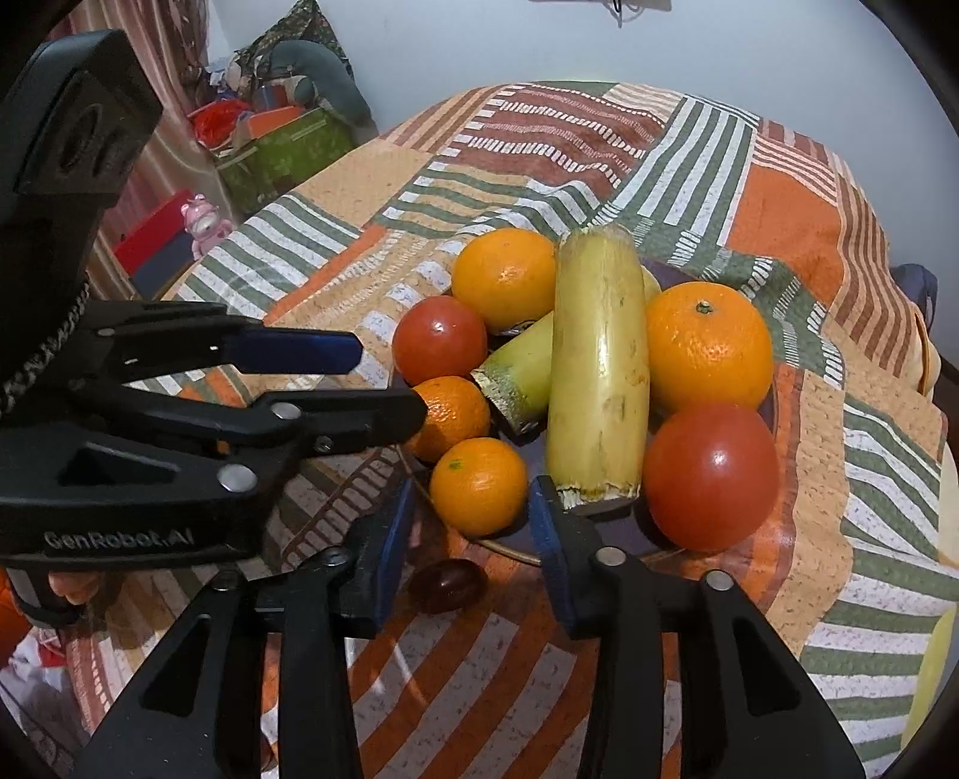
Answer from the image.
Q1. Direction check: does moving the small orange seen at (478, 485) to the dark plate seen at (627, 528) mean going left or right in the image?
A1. right

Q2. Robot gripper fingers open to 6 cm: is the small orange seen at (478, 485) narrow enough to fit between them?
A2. yes

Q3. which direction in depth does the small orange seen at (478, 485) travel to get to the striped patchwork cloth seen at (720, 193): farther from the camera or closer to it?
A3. farther

